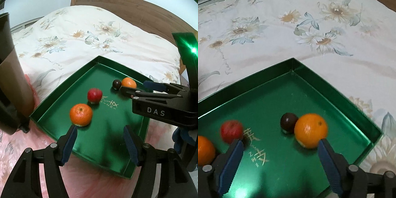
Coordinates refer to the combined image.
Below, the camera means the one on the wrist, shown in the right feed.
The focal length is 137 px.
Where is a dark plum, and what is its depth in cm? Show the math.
Position in the image: (288, 122)
Edge pixels: (284, 133), (291, 112)
Size in pixels = sqrt((291 - 284)^2 + (133 - 112)^2) = 22 px
Physical size ≈ 3.0 cm
Depth = focal length * physical size / size in pixels = 137 * 3.0 / 22 = 18.7 cm
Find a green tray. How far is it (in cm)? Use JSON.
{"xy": [325, 93], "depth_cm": 23.1}
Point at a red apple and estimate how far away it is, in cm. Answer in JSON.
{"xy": [231, 131], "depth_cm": 17.0}
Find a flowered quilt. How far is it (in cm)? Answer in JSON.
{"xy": [328, 34], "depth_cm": 36.8}
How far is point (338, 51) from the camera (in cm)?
31.0
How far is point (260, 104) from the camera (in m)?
0.235
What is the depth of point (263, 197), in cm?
14.2
